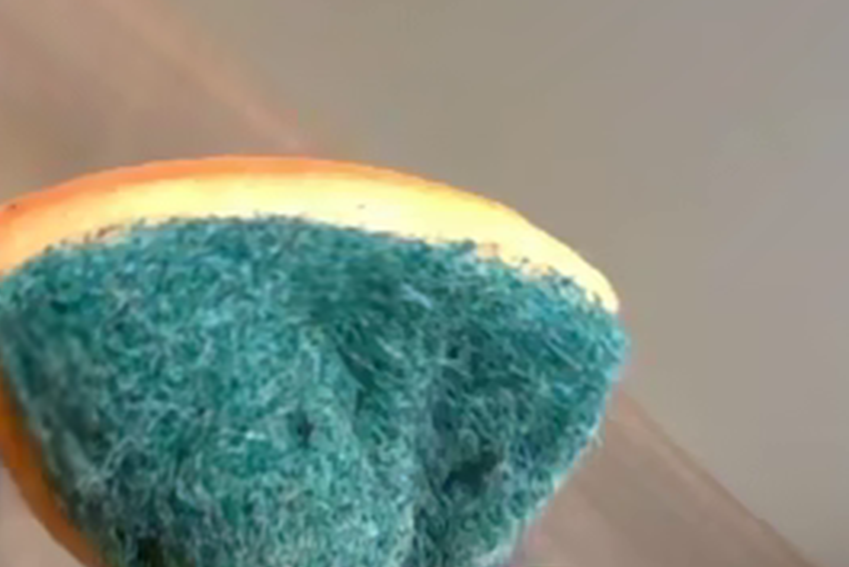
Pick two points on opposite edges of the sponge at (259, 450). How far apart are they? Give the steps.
Physical span ≈ 4.6 cm
Edges: (88, 561), (564, 254)
Span in pixels = √((564 − 88)² + (561 − 254)²) = 566 px
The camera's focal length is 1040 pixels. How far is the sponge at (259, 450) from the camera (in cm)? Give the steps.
Distance = focal length × physical span ÷ span in pixels = 1040 × 4.6 ÷ 566 = 8.5 cm
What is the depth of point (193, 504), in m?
0.076
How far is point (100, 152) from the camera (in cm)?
44.1
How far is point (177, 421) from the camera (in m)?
0.077
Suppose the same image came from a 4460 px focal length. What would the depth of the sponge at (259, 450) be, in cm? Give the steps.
Distance = focal length × physical span ÷ span in pixels = 4460 × 4.6 ÷ 566 = 36.2 cm
